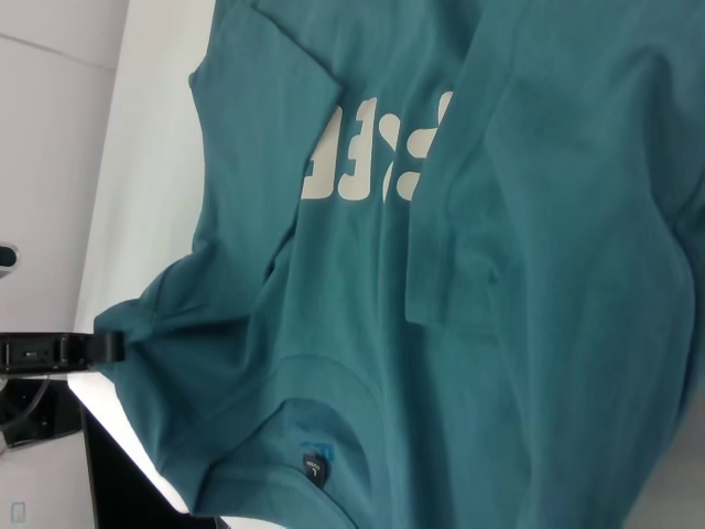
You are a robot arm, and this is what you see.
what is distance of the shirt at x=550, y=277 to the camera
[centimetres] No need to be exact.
22 cm

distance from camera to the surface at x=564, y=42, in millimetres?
233 mm

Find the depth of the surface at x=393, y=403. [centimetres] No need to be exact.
28 cm

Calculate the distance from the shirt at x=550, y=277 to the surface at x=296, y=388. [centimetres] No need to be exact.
19 cm

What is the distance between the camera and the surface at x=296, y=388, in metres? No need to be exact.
0.37 m

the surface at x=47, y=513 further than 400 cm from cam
nope

